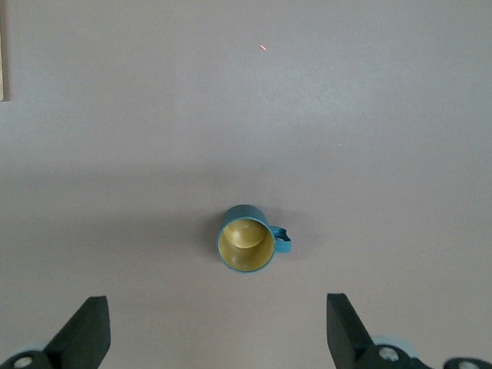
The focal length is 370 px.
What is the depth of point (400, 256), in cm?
61.6
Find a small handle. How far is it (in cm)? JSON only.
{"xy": [281, 241], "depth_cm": 55.3}
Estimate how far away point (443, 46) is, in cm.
57.3
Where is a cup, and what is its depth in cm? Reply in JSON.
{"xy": [250, 242], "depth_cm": 61.1}
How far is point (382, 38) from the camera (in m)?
0.572
